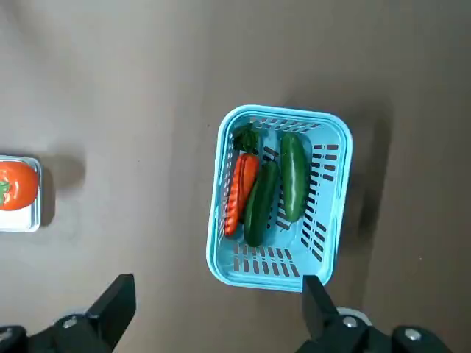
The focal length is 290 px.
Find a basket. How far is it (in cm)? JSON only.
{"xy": [298, 249], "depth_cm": 55.2}
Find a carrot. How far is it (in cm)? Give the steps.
Location: (246, 169)
Edges: (225, 234), (250, 154)
Apparent size = sqrt((250 - 225)**2 + (234 - 154)**2) = 84 px
Actual size ~ 16.8 cm
Distance from the camera = focal length * actual size / apparent size = 290 * 16.8 / 84 = 58.0 cm
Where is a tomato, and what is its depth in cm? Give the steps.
Location: (18, 178)
Edges: (19, 162), (19, 208)
Apparent size = 208 - 162 = 46 px
Actual size ~ 8.0 cm
Distance from the camera = focal length * actual size / apparent size = 290 * 8.0 / 46 = 50.4 cm
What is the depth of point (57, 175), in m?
0.567
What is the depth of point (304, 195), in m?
0.542
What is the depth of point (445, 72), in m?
0.558
